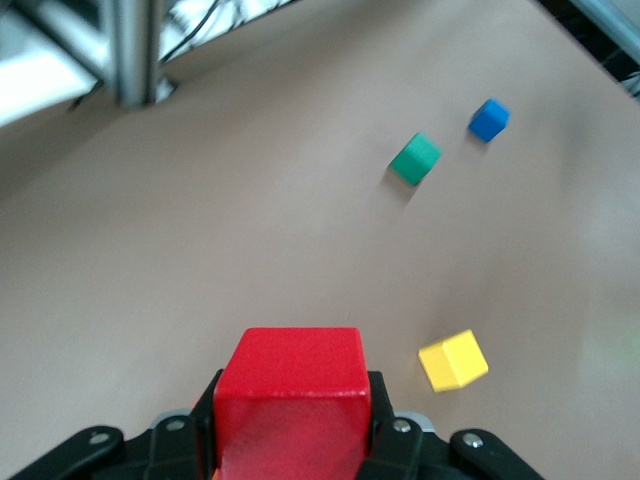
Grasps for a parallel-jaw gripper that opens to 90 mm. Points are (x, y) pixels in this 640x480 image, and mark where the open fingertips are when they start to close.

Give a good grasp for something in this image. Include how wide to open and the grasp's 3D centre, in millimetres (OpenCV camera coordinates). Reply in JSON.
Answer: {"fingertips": [[395, 146], [430, 176]], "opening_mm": 70, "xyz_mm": [137, -126, 590]}

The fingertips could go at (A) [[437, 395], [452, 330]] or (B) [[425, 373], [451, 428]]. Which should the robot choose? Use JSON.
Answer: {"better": "A", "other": "slips"}

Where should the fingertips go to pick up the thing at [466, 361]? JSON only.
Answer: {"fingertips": [[434, 327], [465, 396]]}

